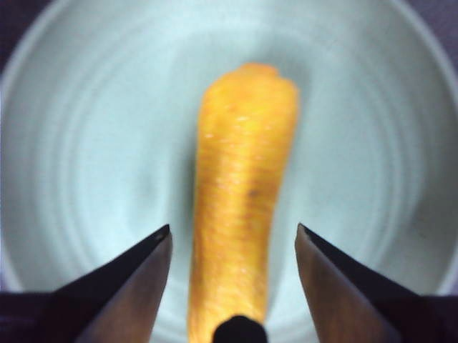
The plate at x=86, y=143 lies to the gripper's left.
From the lens, the corn at x=239, y=207 is about 11.8 cm away.
Viewed through the wrist-mounted camera, the corn at x=239, y=207 is displaced vertically from the gripper's boresight by 1.7 cm up.
Ignoring sideways offset, the plate at x=86, y=143 is ahead of the fingertips along the gripper's axis by 2.9 cm.
